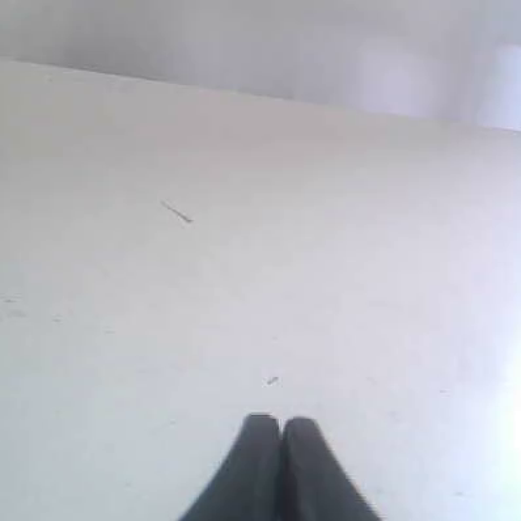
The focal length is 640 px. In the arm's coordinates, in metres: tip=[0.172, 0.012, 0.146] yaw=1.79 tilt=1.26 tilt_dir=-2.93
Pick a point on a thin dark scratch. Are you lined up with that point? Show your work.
Thin dark scratch: at (176, 212)
Where the gripper would land if lowered vertically: below the picture
Error right in the picture ≈ -0.064 m
Error up in the picture ≈ 0.321 m
Picture right, in the arm's axes = (cos(yaw), sin(yaw)) = (cos(1.79), sin(1.79)) = (-0.217, 0.976)
Picture up, in the arm's axes = (-sin(yaw), cos(yaw)) = (-0.976, -0.217)
Move = error right × picture right + error up × picture up = -0.064 × (-0.217, 0.976) + 0.321 × (-0.976, -0.217) = (-0.299, -0.132) m
Target = tip + move = (0.172, 0.012) + (-0.299, -0.132) = (-0.127, -0.120) m
Length of the move = √((-0.299)² + (-0.132)²) = 0.327 m
Lined up (within 0.02 m)? 0.327 ≥ 0.02, so no
